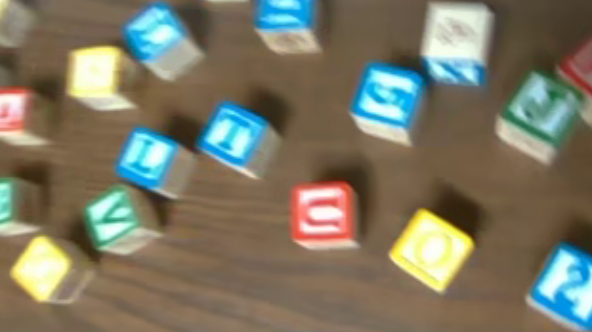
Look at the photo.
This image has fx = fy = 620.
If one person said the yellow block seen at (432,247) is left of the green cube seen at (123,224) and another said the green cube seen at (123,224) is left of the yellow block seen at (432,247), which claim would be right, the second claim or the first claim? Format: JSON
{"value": "the second claim"}

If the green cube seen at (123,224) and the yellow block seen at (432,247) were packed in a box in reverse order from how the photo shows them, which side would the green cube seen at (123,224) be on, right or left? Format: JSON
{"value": "right"}

